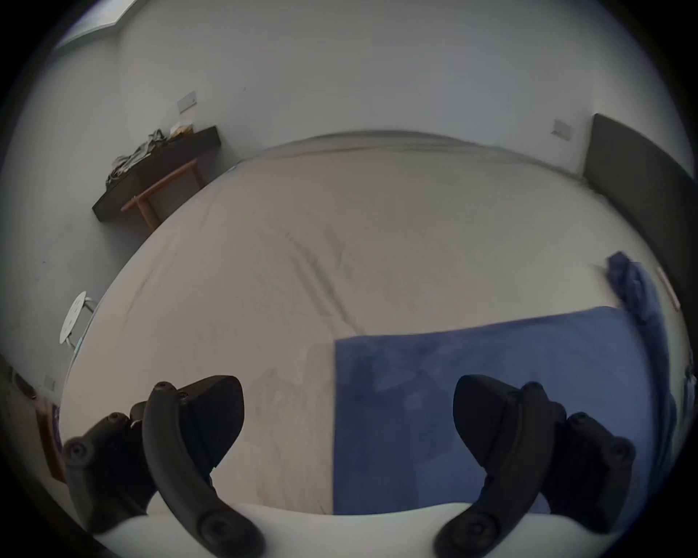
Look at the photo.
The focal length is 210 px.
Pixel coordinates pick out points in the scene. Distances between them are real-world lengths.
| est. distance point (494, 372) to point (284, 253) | 27.5 centimetres |
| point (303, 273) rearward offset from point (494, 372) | 10.2 centimetres |
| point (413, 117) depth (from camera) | 75.8 centimetres |
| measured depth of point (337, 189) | 39.7 centimetres |
